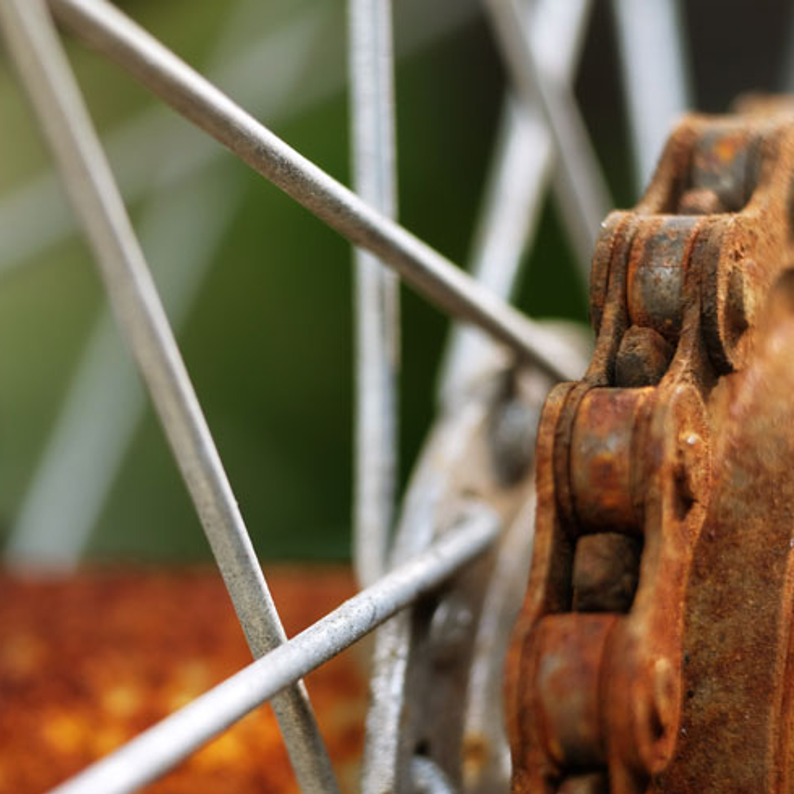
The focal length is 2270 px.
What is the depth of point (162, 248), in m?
0.18
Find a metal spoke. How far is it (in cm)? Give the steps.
Position in the image: (115, 384)
Edge pixels: (28, 566), (209, 183)
Apparent size = sqrt((209 - 28)^2 + (566 - 183)^2) = 424 px
Physical size: about 3.2 cm
Distance = focal length * physical size / apparent size = 2270 * 3.2 / 424 = 17.1 cm
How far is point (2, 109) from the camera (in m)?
0.18
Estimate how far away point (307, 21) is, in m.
0.18
